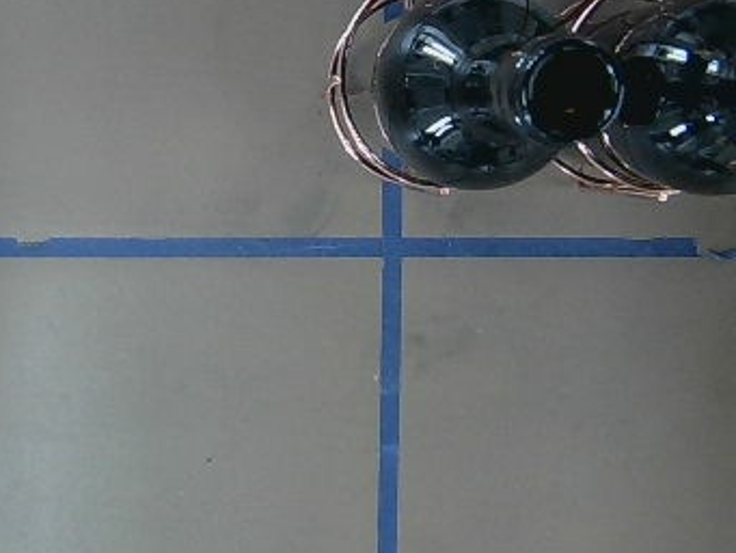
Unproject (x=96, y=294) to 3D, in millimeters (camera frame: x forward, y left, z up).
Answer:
(499, 138, -9)

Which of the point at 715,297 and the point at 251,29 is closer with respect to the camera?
the point at 251,29

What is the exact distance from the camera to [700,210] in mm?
524

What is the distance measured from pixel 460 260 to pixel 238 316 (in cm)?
11.6

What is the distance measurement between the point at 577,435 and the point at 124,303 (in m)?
0.241

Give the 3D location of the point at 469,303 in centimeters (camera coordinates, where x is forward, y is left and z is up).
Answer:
(51.7, -5.1, -1.4)

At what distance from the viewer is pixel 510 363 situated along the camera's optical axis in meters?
0.523

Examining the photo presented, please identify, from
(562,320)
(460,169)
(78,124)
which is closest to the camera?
(460,169)

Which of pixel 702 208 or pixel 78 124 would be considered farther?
pixel 702 208

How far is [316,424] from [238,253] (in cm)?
9.6

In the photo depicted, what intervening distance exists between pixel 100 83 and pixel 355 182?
137 mm

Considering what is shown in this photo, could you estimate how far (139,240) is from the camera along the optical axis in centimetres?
49.8

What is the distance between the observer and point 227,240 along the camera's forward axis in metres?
0.502

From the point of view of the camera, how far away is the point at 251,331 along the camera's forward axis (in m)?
0.508

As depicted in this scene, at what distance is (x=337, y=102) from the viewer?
0.500m

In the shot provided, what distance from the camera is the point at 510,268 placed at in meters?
0.518

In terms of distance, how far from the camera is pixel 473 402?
52.3cm

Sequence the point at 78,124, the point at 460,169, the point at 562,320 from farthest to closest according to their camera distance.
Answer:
the point at 562,320 → the point at 78,124 → the point at 460,169

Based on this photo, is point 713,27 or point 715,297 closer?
point 713,27

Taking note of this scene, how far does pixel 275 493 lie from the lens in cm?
51.8

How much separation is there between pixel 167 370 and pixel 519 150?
243 mm

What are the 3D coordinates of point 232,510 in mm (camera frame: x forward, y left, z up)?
(517, 70, -121)

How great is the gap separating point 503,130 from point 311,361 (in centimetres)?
21.9
